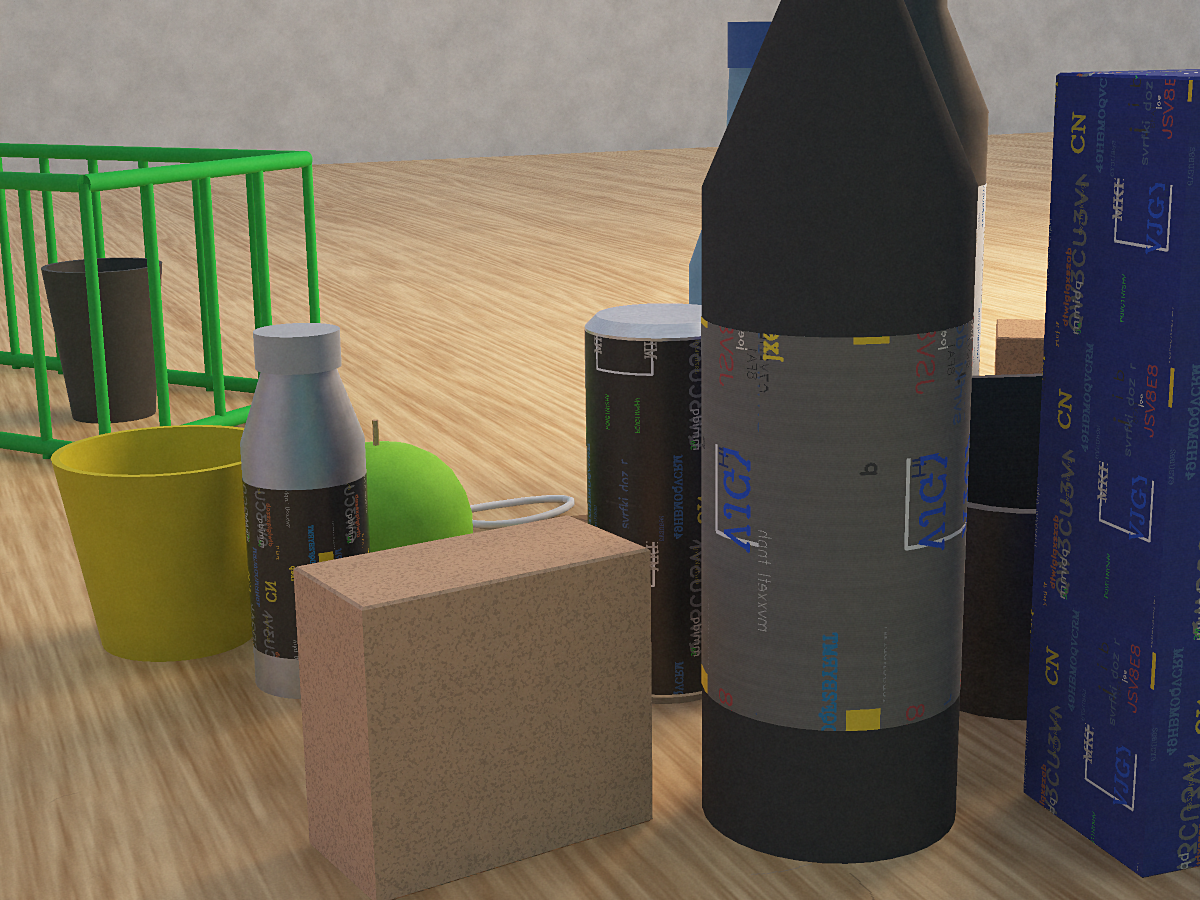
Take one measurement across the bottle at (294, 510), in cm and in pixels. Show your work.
Actual span ≈ 4.3 cm
Opposite edges: (244, 513), (367, 506)
Span in pixels = √((367 - 244)² + (513 - 506)²) = 123 px
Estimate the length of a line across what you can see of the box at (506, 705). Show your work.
Actual span ≈ 10.0 cm
Opposite edges: (302, 718), (651, 697)
Span in pixels = √((651 - 302)² + (718 - 697)²) = 350 px
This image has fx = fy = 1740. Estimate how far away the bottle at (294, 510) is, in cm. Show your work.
Depth = focal length · actual span / span in pixels = 1740 · 4.3 / 123 = 60.8 cm
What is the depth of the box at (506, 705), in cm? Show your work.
Depth = focal length · actual span / span in pixels = 1740 · 10.0 / 350 = 49.7 cm
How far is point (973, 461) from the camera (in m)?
0.799
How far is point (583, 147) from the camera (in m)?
3.311
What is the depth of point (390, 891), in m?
0.471
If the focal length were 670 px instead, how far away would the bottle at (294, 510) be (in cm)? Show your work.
Depth = focal length · actual span / span in pixels = 670 · 4.3 / 123 = 23.4 cm
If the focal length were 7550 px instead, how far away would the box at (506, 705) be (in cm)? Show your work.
Depth = focal length · actual span / span in pixels = 7550 · 10.0 / 350 = 215.7 cm
